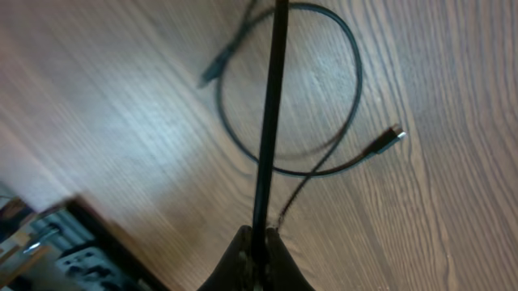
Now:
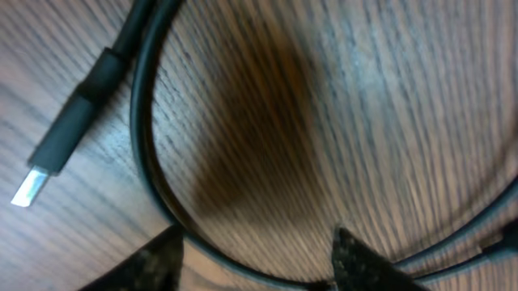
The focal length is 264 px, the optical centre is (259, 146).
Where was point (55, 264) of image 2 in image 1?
[173, 155]
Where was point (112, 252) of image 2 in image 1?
[201, 149]
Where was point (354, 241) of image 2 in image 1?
on the gripper
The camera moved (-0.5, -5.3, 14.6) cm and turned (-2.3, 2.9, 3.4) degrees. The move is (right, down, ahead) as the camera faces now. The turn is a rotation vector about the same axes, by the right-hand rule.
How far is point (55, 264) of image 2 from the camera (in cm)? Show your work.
In image 1: (173, 155)
Lens distortion: small
Without the rotation = (173, 155) rotated by (2.3, -2.9, -3.4) degrees = (158, 150)
Disparity in y = 150 − 264 = -114 px
Pixels from centre = 150 − 146 = 4 px
Depth = (focal length × move down − pixels from centre × move ahead) ÷ disparity = (264 × (-5.3) − 4 × 14.6) ÷ (-114) = (-1399.2 − 58.4) ÷ (-114) = -1457.6 ÷ (-114) = 12.8 cm
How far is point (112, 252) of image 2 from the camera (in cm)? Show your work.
In image 1: (201, 149)
Lens distortion: small
Without the rotation = (201, 149) rotated by (2.3, -2.9, -3.4) degrees = (187, 142)
Disparity in y = 142 − 252 = -110 px
Pixels from centre = 142 − 146 = -4 px
Depth = (focal length × move down − pixels from centre × move ahead) ÷ disparity = (264 × (-5.3) − (-4) × 14.6) ÷ (-110) = (-1399.2 − (-58.4)) ÷ (-110) = -1340.8 ÷ (-110) = 12.2 cm
